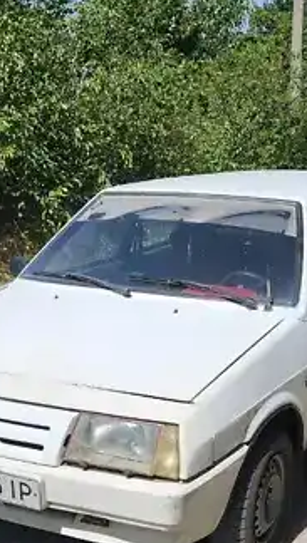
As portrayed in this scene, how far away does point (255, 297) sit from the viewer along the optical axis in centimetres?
394

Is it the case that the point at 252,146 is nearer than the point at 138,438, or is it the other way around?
the point at 138,438

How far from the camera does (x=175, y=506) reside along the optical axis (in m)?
2.85

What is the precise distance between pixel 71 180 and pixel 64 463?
6485 mm

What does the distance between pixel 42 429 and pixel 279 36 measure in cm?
2586

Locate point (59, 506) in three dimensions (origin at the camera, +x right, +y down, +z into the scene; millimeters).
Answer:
(-352, 883, 2991)

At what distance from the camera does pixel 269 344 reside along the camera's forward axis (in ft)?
11.5

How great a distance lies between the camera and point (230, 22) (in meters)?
27.5

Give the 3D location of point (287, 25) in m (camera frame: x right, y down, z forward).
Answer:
(4.73, -8.64, 29.41)

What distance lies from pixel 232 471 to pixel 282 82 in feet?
45.7

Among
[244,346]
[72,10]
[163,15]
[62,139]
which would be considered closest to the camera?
[244,346]

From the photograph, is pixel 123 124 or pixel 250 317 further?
pixel 123 124

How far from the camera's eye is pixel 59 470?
2.98 meters

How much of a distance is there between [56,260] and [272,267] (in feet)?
4.03

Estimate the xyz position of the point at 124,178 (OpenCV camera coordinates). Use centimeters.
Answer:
(-36, -117, 1037)

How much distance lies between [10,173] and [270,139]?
7127mm

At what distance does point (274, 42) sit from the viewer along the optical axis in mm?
24555

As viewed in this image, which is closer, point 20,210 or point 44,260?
point 44,260

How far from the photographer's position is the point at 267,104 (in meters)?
15.0

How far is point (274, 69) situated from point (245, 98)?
2.18 metres

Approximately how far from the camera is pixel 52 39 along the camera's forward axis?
935cm

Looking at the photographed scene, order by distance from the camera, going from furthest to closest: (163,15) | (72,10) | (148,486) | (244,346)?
(163,15)
(72,10)
(244,346)
(148,486)

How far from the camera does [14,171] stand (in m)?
8.71
